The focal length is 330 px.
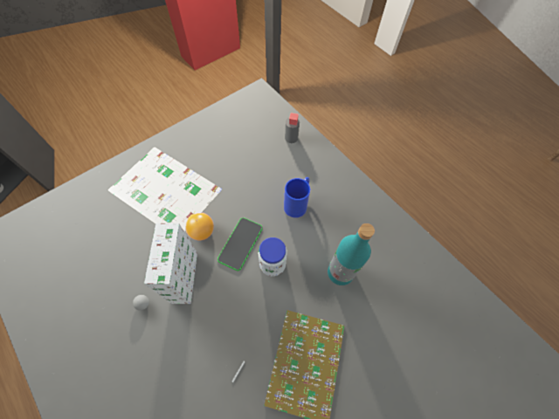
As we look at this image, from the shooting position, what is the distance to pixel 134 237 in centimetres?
98.4

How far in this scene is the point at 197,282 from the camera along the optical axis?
0.925 m

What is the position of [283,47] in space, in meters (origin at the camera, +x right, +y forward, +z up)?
(0.028, 2.318, 1.140)

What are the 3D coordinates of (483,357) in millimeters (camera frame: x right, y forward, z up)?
(525, 848, -381)

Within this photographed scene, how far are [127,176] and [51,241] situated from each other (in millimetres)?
290

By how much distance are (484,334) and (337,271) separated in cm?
43.1

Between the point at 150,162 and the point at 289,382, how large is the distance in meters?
0.800

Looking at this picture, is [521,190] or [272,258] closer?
[272,258]

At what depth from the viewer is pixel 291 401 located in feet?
2.582

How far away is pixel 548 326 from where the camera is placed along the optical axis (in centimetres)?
147.6

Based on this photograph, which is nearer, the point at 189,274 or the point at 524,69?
the point at 189,274

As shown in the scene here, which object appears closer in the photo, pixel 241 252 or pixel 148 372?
pixel 148 372

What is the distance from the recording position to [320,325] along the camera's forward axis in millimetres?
868

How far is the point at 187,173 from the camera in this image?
1.092 meters

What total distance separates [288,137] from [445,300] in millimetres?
694

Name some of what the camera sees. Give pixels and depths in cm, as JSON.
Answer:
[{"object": "cylinder", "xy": [292, 132], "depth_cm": 110.5}, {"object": "bottle", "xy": [351, 256], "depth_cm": 75.0}, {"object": "box", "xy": [171, 264], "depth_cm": 73.3}, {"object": "jar", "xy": [272, 256], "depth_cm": 84.0}]

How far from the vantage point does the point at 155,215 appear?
1.019 meters

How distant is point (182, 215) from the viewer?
3.349 ft
